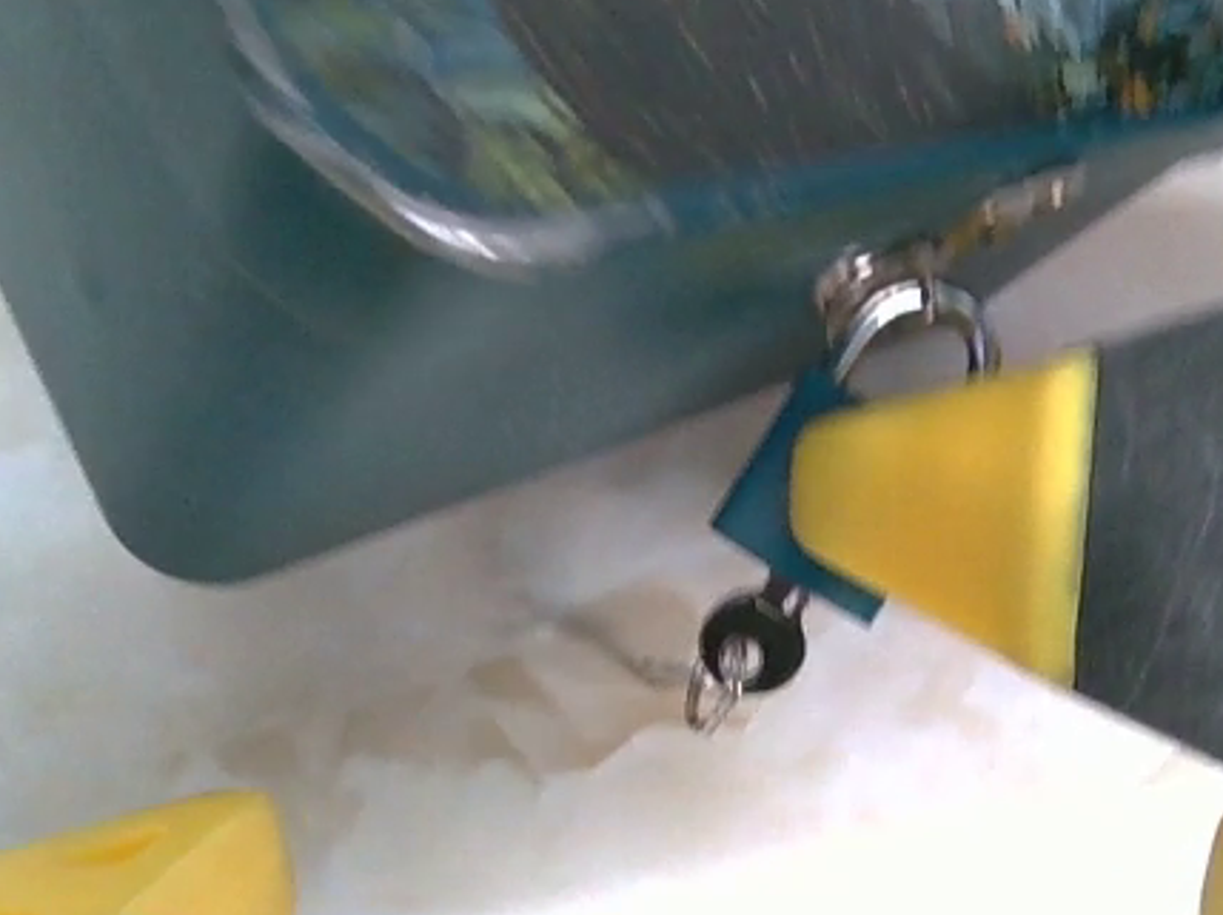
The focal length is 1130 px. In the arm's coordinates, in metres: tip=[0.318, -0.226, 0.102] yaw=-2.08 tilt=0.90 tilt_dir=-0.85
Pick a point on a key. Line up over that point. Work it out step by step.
Key: pixel (759, 637)
Where the gripper would land: (523, 871)
Error right in the picture ≈ 0.015 m
Error up in the picture ≈ 0.026 m
Picture right, in the arm's axes = (cos(yaw), sin(yaw)) = (cos(-2.08), sin(-2.08)) = (-0.487, -0.873)
Picture up, in the arm's axes = (-sin(yaw), cos(yaw)) = (0.873, -0.487)
Move = error right × picture right + error up × picture up = 0.015 × (-0.487, -0.873) + 0.026 × (0.873, -0.487) = (0.015, -0.026) m
Target = tip + move = (0.318, -0.226) + (0.015, -0.026) = (0.333, -0.252) m
Length of the move = √(0.015² + (-0.026)²) = 0.030 m
Lined up before moving (within 0.02 m)? 0.030 ≥ 0.02, so no
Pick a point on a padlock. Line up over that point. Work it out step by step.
Padlock: pixel (779, 503)
Where the gripper would land: (523, 871)
Error right in the picture ≈ 0.016 m
Error up in the picture ≈ 0.041 m
Picture right, in the arm's axes = (cos(yaw), sin(yaw)) = (cos(-2.08), sin(-2.08)) = (-0.487, -0.873)
Picture up, in the arm's axes = (-sin(yaw), cos(yaw)) = (0.873, -0.487)
Move = error right × picture right + error up × picture up = 0.016 × (-0.487, -0.873) + 0.041 × (0.873, -0.487) = (0.028, -0.034) m
Target = tip + move = (0.318, -0.226) + (0.028, -0.034) = (0.346, -0.260) m
Length of the move = √(0.028² + (-0.034)²) = 0.044 m
Lined up before moving (within 0.02 m)? 0.044 ≥ 0.02, so no
